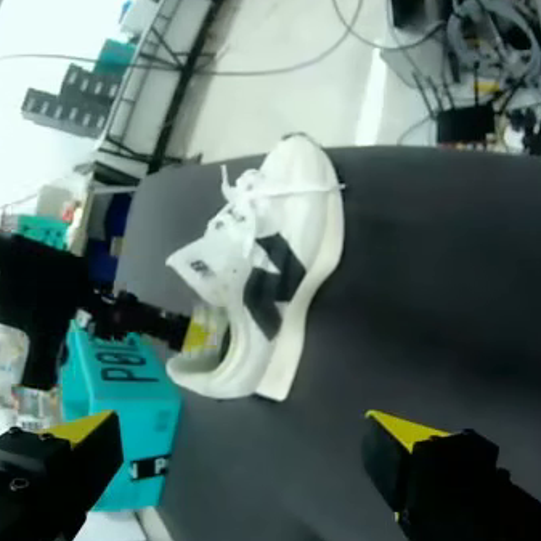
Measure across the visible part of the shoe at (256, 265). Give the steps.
Actual size ≈ 12.6 cm
Edges: (195, 242), (316, 289)
Apparent size = √((316 - 195)² + (289 - 242)²) = 130 px
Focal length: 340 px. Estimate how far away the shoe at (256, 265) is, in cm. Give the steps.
Distance from the camera = focal length · actual size / apparent size = 340 · 12.6 / 130 = 33.0 cm
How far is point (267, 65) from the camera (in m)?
1.917
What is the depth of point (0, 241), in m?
0.192
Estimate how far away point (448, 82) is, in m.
0.750
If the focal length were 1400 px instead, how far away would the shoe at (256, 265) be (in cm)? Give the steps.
Distance from the camera = focal length · actual size / apparent size = 1400 · 12.6 / 130 = 135.7 cm
